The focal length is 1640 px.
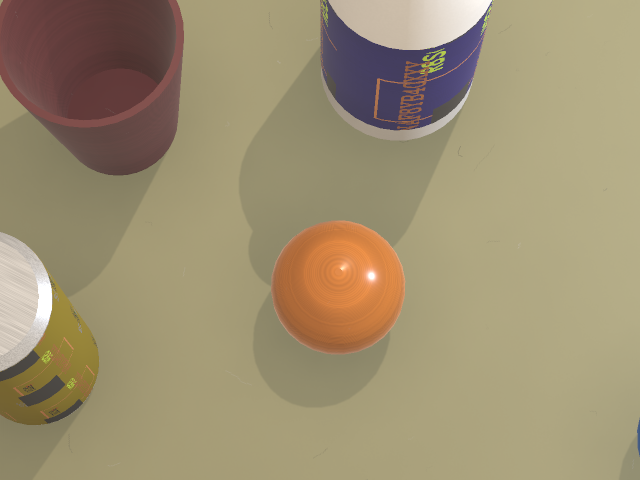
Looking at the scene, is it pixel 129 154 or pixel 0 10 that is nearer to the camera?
pixel 0 10

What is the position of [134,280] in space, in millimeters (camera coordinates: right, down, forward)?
(-81, 18, 718)

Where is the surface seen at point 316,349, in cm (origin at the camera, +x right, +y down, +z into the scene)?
(-0.1, 4.5, 68.1)

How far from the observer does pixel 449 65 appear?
2.142 feet

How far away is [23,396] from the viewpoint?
629 mm

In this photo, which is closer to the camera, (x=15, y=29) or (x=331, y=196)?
(x=15, y=29)

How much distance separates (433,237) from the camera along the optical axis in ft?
2.369

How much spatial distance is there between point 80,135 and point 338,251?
11.3cm

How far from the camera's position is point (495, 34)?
74.6 centimetres

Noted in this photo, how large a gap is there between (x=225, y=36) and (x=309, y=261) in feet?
0.443

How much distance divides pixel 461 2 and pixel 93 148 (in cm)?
16.7

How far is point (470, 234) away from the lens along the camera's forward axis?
2.370ft

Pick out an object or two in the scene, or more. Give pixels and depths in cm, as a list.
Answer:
- ball (338,287): 66.0 cm

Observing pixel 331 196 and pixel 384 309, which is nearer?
pixel 384 309

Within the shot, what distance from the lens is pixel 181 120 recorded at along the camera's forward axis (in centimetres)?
73.6

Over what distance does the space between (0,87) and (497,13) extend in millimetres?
227

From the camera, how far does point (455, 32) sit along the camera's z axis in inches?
24.34

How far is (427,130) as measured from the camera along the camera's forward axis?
28.63 inches
